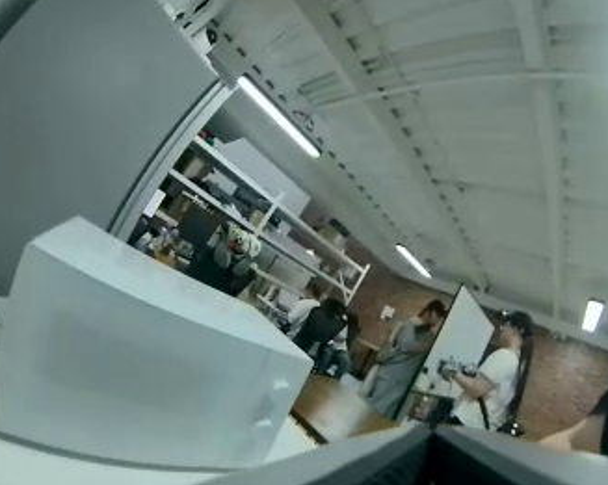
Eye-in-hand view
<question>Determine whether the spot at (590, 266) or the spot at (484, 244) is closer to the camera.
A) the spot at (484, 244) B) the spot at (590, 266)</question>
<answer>B)</answer>
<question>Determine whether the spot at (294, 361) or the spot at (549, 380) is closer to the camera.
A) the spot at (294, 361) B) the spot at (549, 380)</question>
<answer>A)</answer>
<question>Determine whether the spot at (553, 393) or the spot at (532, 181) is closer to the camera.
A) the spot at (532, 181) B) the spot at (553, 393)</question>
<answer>A)</answer>
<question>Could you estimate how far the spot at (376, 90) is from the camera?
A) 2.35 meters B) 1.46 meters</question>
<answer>A)</answer>
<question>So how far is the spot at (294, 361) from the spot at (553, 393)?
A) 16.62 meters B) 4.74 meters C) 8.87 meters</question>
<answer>B)</answer>
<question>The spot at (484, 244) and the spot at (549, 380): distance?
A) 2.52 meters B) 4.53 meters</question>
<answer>A)</answer>
